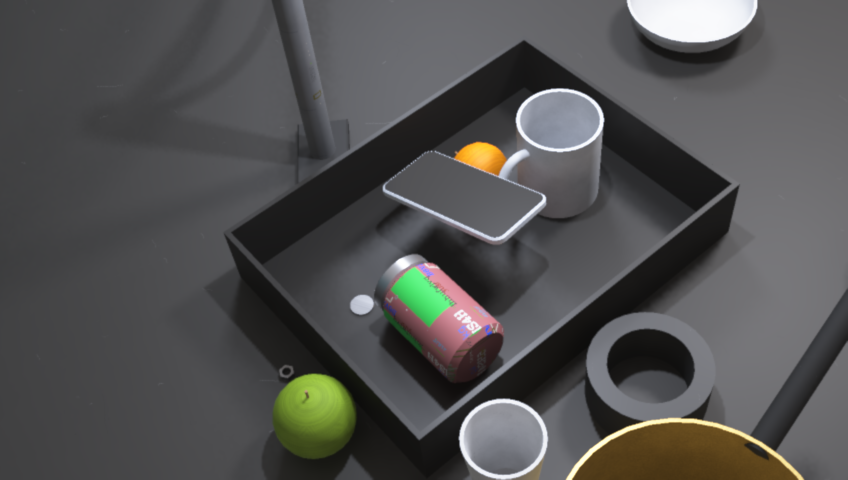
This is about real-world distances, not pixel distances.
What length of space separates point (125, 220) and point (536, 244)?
44.6cm

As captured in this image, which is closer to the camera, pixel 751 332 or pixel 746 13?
pixel 751 332

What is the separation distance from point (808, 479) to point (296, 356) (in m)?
0.48

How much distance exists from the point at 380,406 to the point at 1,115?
2.152 feet

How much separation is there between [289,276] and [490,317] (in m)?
0.23

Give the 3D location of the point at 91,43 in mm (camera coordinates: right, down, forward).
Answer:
(-422, -249, 1314)

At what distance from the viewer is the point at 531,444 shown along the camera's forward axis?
2.815 feet

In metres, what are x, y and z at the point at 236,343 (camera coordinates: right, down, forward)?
(-0.184, 0.102, 1.018)

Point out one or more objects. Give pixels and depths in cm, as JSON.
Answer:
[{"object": "bowl", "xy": [692, 22], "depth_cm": 123.8}, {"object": "phone", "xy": [465, 197], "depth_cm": 100.2}]

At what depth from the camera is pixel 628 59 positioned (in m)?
1.21

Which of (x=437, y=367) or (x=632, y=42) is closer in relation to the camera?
(x=437, y=367)

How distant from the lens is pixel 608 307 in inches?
37.65

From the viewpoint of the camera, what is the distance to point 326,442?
89.2 cm

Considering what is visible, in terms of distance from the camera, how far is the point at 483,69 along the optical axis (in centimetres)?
112.3

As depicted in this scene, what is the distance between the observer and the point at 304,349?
1007 millimetres

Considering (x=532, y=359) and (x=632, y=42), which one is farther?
(x=632, y=42)

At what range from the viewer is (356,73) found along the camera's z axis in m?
1.24

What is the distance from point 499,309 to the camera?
101.2 cm
